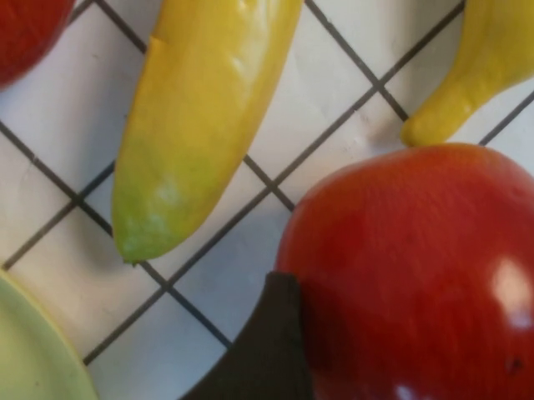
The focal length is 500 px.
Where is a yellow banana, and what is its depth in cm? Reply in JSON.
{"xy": [218, 53], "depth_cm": 12.7}
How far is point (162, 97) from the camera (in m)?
0.13
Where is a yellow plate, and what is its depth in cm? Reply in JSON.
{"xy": [42, 368], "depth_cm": 17.0}
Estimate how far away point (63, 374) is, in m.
0.17
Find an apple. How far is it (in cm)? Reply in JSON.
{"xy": [406, 249], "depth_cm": 9.4}
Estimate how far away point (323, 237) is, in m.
0.10
